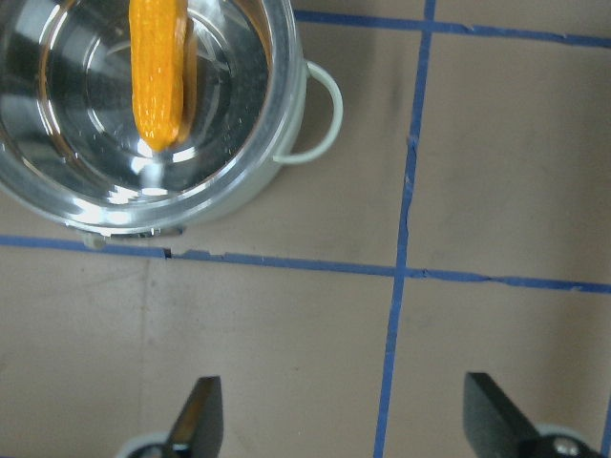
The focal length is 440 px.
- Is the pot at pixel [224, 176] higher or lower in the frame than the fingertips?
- higher
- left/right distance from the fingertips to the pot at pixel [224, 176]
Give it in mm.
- 67 mm to the left
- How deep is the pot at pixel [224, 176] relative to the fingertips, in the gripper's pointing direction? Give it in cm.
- approx. 14.4 cm
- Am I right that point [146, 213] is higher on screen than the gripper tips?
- yes
